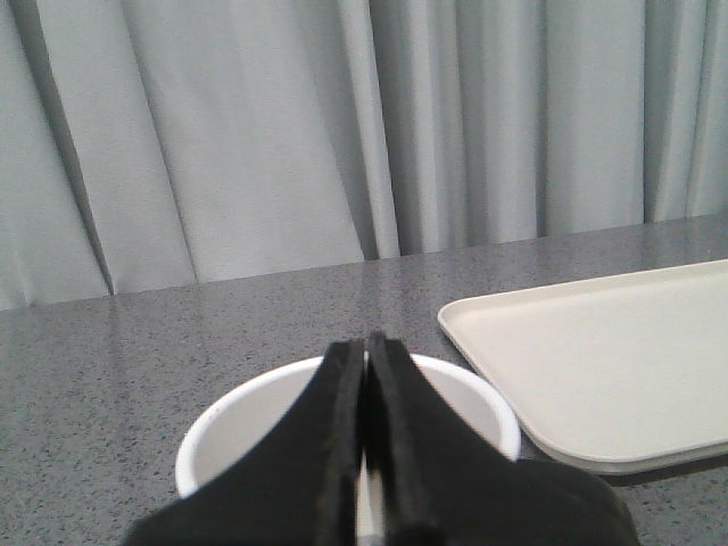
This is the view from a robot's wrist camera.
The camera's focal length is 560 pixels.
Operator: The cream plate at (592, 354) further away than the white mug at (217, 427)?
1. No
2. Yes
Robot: 2
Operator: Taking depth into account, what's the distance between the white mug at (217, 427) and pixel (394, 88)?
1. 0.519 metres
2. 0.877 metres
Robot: 1
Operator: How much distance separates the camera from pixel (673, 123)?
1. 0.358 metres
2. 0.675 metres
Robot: 2
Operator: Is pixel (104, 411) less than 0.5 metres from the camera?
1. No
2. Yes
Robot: 2
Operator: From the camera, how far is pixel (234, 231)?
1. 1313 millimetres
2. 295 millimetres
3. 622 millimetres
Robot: 3
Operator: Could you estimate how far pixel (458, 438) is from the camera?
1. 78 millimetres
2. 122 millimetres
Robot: 1
